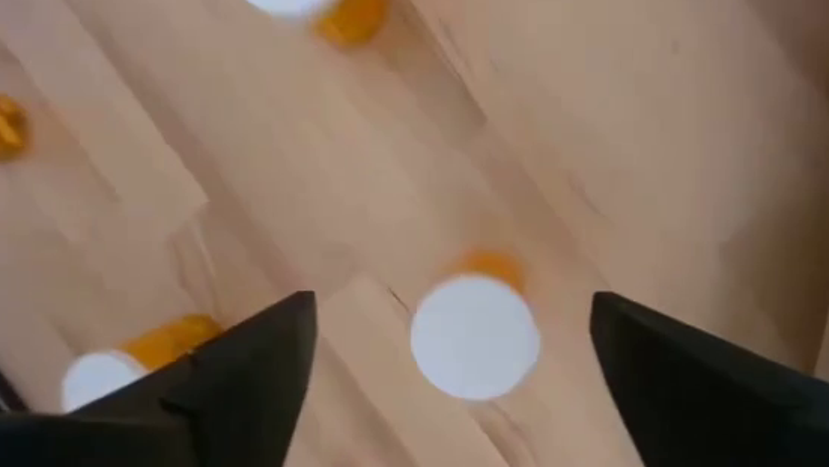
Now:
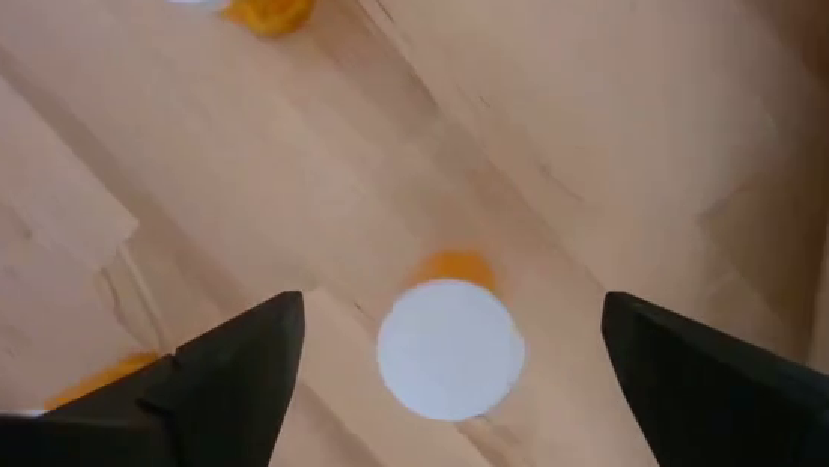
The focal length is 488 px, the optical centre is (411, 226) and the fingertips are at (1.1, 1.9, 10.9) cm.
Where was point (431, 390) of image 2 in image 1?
[458, 370]
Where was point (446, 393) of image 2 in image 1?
[470, 373]
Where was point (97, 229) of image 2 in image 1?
[170, 202]
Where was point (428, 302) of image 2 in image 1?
[458, 295]
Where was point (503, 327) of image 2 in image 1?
[522, 322]
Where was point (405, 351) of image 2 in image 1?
[435, 338]
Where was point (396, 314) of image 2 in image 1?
[428, 305]
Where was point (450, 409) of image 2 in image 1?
[474, 387]
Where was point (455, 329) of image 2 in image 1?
[481, 319]
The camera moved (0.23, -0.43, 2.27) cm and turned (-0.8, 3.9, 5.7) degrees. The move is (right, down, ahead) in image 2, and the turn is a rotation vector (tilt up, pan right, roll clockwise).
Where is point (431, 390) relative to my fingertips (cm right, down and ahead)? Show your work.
In image 1: (458, 370)
Lens distortion: small
Corrected for the turn = (458, 370) rotated by (0.8, -3.9, -5.7) degrees = (438, 358)
Disparity in y = 358 - 390 = -32 px
Pixels from centre = 358 - 226 = 132 px
Depth = (focal length · move down - pixels from centre · move ahead) / disparity = (488 · (-0.43) - 132 · 2.27) / (-32) = (-209.84 - 299.64) / (-32) = -509.48 / (-32) = 15.9 cm
Right of the camera = (x - centre x) · depth / focal length = (431 - 411) · 15.9 / 488 = 0.7 cm
Down from the camera = (y - centre y) · depth / focal length = (390 - 226) · 15.9 / 488 = 5.3 cm
From the fingertips = (right, down, depth) - fingertips = (0.7, 5.3, 15.9) - (1.1, 1.9, 10.9) = (-0.4, 3.4, 5.0) cm
Between the fingers? no
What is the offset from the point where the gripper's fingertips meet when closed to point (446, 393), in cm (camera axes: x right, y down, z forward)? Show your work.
In image 1: (470, 373)
Lens distortion: small
Corrected for the turn = (470, 373) rotated by (0.8, -3.9, -5.7) degrees = (450, 360)
Disparity in y = 360 - 393 = -33 px
Pixels from centre = 360 - 226 = 134 px
Depth = (focal length · move down - pixels from centre · move ahead) / disparity = (488 · (-0.43) - 134 · 2.27) / (-33) = (-209.84 - 304.18) / (-33) = -514.02 / (-33) = 15.6 cm
Right of the camera = (x - centre x) · depth / focal length = (446 - 411) · 15.6 / 488 = 1.1 cm
Down from the camera = (y - centre y) · depth / focal length = (393 - 226) · 15.6 / 488 = 5.3 cm
From the fingertips = (right, down, depth) - fingertips = (1.1, 5.3, 15.6) - (1.1, 1.9, 10.9) = (0.0, 3.4, 4.7) cm
Between the fingers? no
